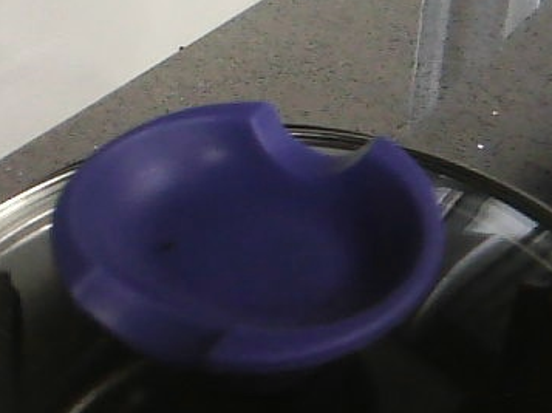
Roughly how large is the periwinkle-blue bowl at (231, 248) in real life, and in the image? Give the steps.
Physical span ≈ 6.4 cm
Edge pixels: (57, 208), (438, 267)
Span in the image = √((438 - 57)² + (267 - 208)²) = 386 px
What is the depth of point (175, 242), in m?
0.140
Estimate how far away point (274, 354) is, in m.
0.110
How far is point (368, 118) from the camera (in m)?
0.464
